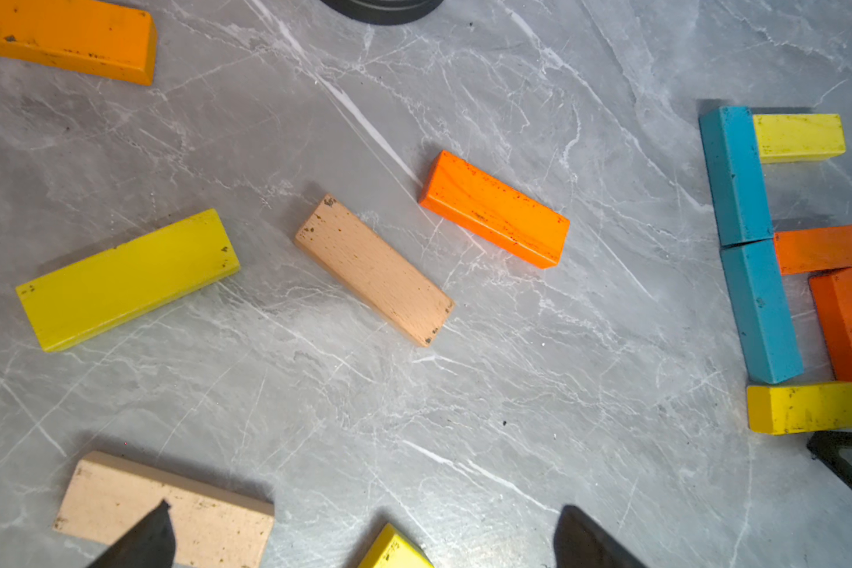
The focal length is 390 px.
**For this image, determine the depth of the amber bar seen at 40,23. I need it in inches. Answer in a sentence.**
In this image, the depth of the amber bar seen at 40,23 is roughly 7.0 in.

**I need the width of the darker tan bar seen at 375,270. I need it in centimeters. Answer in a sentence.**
The darker tan bar seen at 375,270 has a width of 3.0 cm.

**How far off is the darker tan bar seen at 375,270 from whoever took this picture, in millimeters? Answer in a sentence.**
The camera is separated from the darker tan bar seen at 375,270 by 205 mm.

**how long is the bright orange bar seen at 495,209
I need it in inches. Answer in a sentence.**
Based on the photo, the length of the bright orange bar seen at 495,209 is estimated at 3.6 in.

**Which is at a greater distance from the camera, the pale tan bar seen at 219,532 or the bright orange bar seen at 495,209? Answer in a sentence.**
Between the pale tan bar seen at 219,532 and the bright orange bar seen at 495,209, the more distant from the lens is the bright orange bar.

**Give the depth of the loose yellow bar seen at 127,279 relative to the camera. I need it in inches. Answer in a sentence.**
Measured from the camera, the loose yellow bar seen at 127,279 is 7.0 in away.

